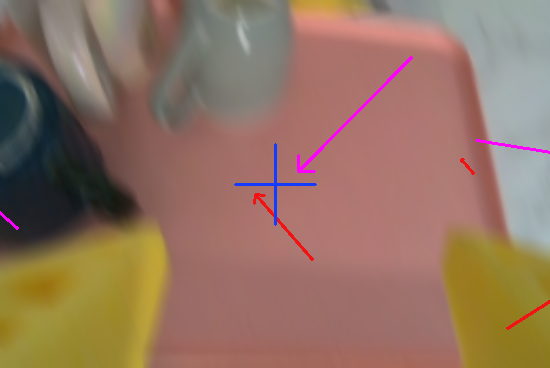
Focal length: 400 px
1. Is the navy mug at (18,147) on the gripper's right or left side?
I'm going with left.
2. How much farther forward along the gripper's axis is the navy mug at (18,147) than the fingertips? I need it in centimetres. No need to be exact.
8 cm more.
